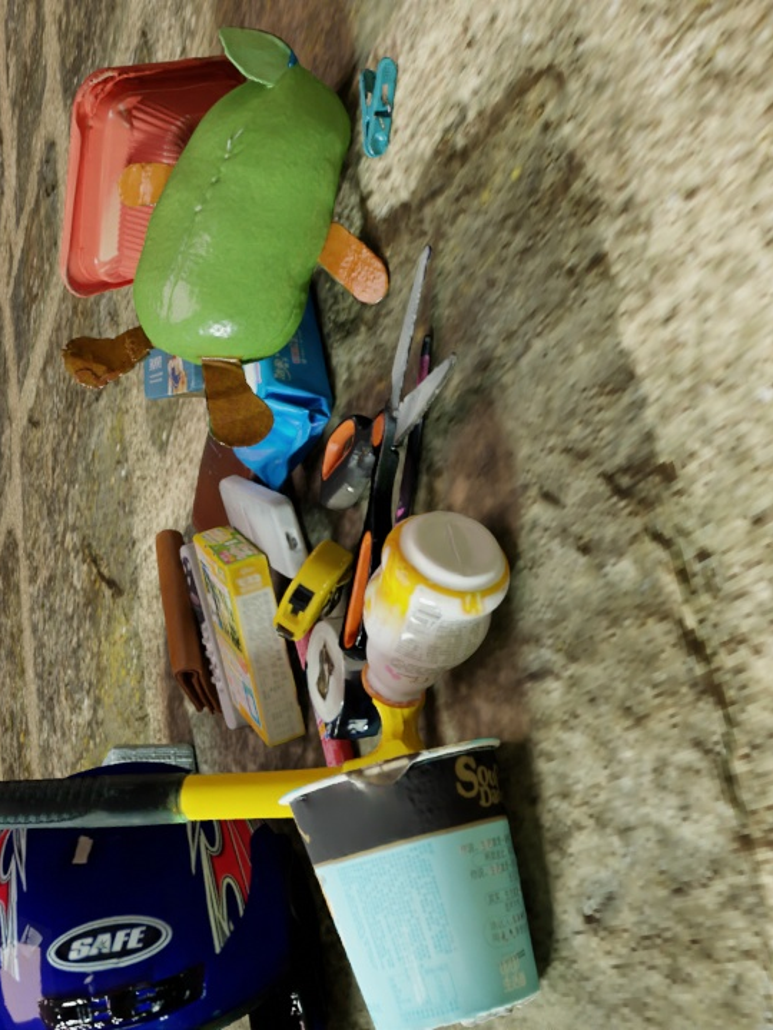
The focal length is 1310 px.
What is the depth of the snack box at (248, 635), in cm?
93.3
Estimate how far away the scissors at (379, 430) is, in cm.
73.2
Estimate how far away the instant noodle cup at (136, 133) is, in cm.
95.2
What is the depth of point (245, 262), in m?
0.779
